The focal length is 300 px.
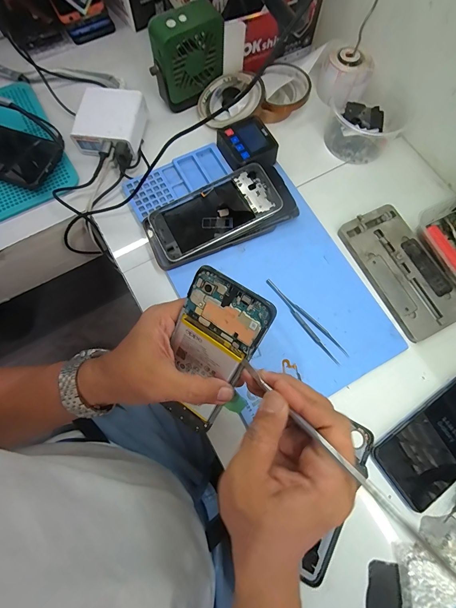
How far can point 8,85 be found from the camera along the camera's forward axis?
1.597 ft

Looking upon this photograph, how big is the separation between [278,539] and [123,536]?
0.16 metres

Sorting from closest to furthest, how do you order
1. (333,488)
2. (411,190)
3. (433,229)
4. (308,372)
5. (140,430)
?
1. (333,488)
2. (308,372)
3. (433,229)
4. (411,190)
5. (140,430)

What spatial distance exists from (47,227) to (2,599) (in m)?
0.38

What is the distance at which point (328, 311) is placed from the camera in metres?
0.38

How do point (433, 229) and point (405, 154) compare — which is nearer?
point (433, 229)

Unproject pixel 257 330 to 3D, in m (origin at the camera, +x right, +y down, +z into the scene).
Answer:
(0.023, 0.021, 0.237)

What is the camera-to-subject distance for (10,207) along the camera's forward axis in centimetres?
41.6

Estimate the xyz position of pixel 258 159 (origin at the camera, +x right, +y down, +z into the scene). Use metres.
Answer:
(0.041, -0.196, 0.408)

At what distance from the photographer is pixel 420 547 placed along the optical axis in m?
0.31

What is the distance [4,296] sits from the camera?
488mm

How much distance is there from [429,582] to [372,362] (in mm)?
217

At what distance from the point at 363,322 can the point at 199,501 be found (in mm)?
348

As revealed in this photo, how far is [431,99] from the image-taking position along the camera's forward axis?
41.7cm

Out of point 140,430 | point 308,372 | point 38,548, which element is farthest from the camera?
point 140,430

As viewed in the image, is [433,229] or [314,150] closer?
[433,229]

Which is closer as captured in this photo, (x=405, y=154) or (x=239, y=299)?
(x=239, y=299)

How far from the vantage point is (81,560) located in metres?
0.22

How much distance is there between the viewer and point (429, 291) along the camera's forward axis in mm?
389

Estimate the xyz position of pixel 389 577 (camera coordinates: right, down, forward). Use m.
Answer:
(0.164, 0.277, 0.306)

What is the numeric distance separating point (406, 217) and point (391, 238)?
0.148 feet

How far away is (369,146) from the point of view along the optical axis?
0.46 metres

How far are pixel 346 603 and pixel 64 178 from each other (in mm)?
609
